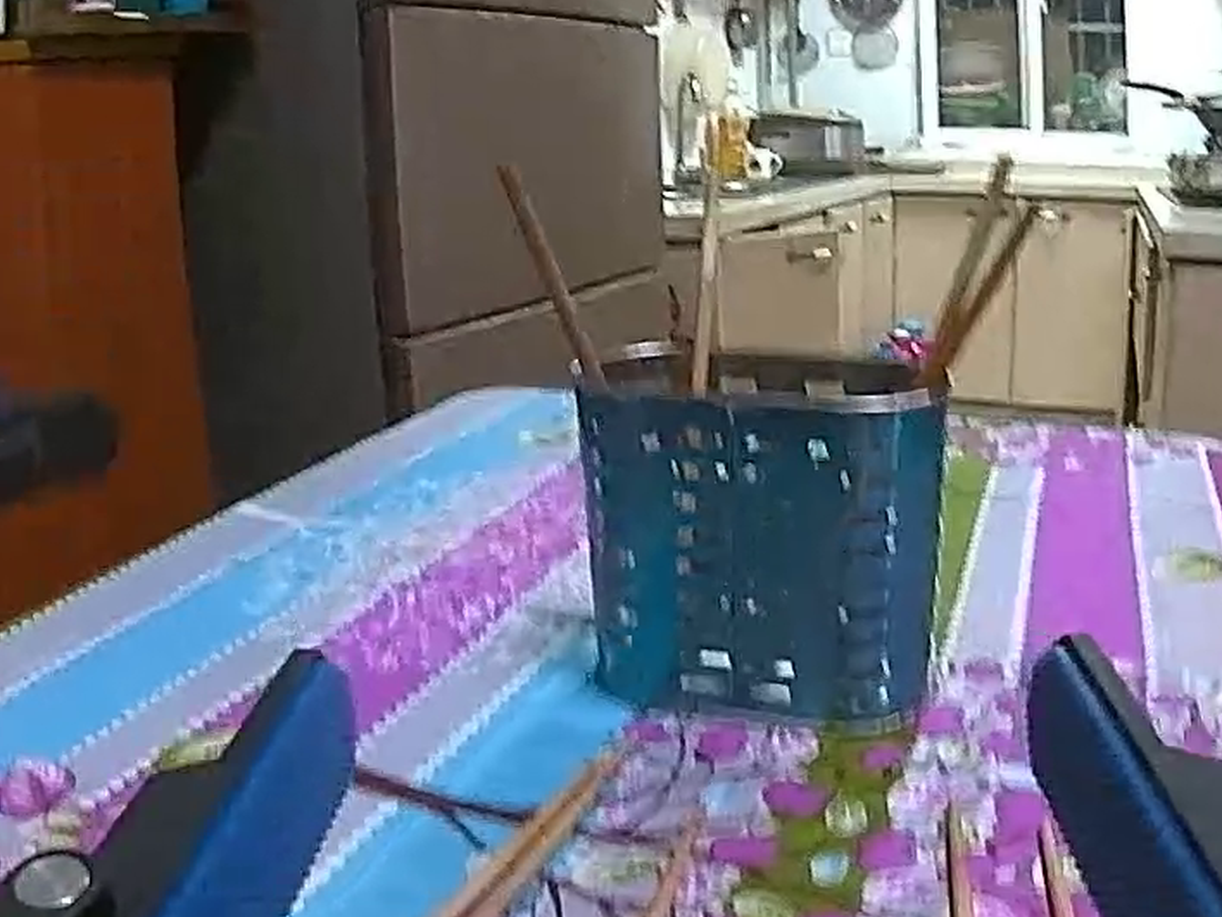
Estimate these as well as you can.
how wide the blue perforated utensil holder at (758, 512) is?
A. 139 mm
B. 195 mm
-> A
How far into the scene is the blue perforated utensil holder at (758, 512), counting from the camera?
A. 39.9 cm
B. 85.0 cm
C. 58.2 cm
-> A
